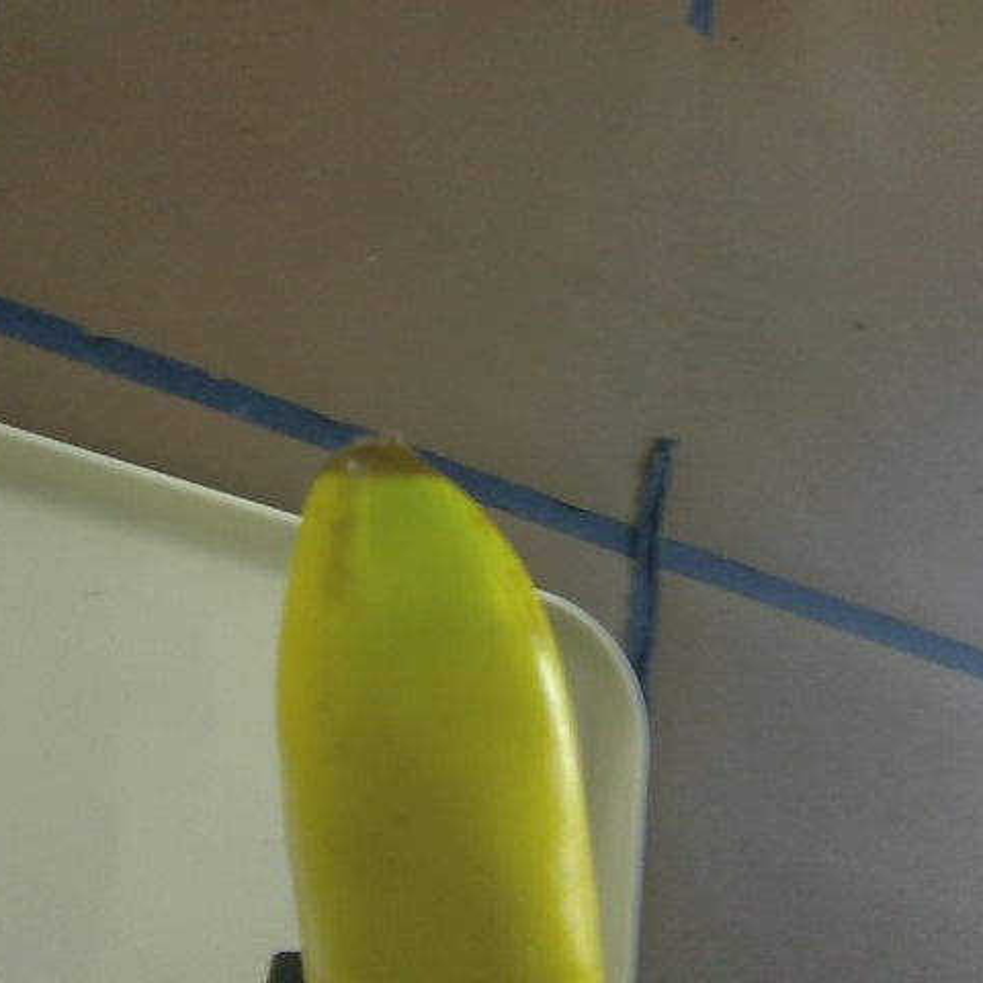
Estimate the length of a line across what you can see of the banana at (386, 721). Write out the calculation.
True span ≈ 3.6 cm
Endpoints: (279, 733), (568, 702)
Apparent span = √((568 − 279)² + (733 − 702)²) = 291 px
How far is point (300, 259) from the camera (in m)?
0.268
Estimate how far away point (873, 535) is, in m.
0.316
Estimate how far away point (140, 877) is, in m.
0.211
